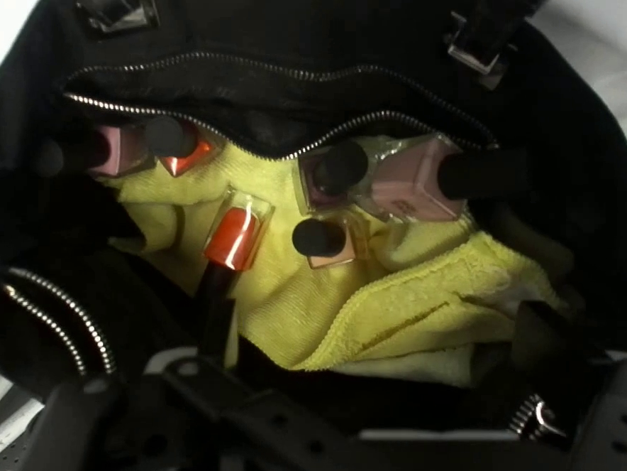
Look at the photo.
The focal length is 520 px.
**Question:** Find out if the purple bottle near column 315, row 188 is farther than 600 mm from the camera
(yes/no)
**Answer:** no

**Question:** Say the depth of the peach bottle near column 335, row 251. I need it in millimetres.
**Answer:** roughly 255 mm

**Question:** i need the depth for the spot at column 314, row 359
I need it in millimetres.
**Answer:** roughly 266 mm

**Question:** please estimate depth for the dusty-pink bottle near column 418, row 179
I need it in millimetres.
**Answer:** roughly 202 mm

**Question:** Give me the direct distance from the yellow cloth near column 284, row 306 to the orange-red bottle near column 234, row 237. I need it in millimetres.
**Answer:** roughly 47 mm

